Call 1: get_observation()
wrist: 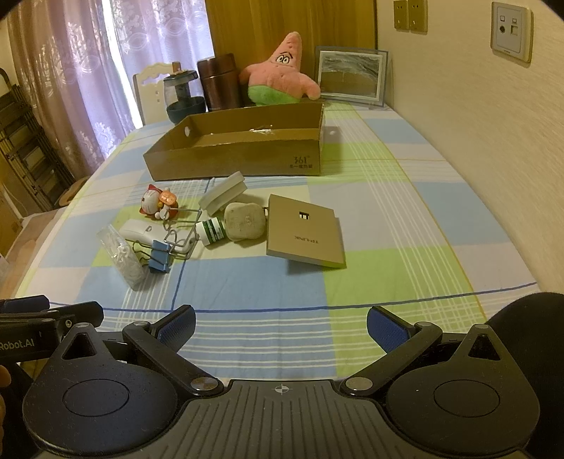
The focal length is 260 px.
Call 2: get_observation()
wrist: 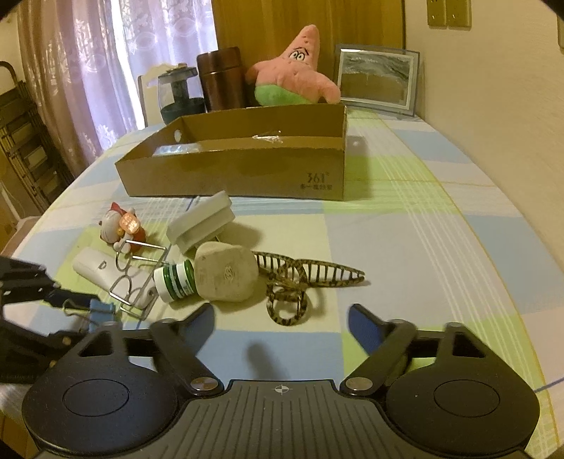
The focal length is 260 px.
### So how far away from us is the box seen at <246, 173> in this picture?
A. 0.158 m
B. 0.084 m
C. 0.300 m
C.

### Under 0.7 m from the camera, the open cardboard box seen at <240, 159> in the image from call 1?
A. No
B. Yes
B.

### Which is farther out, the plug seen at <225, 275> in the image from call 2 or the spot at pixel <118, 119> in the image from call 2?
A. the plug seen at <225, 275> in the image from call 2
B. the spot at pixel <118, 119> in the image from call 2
B.

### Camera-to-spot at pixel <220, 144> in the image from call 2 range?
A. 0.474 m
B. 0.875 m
A.

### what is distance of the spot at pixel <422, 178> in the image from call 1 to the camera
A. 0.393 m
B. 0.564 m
A.

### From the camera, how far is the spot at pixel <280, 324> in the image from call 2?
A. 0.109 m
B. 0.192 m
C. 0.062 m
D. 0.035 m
B.

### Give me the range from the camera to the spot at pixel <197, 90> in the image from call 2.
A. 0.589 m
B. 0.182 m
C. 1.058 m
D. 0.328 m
A.

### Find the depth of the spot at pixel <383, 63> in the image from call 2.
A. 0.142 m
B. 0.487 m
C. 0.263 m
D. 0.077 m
B.

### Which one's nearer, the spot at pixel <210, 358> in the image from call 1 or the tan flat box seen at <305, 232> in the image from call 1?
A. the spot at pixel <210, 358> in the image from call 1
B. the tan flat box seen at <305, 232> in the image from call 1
A.

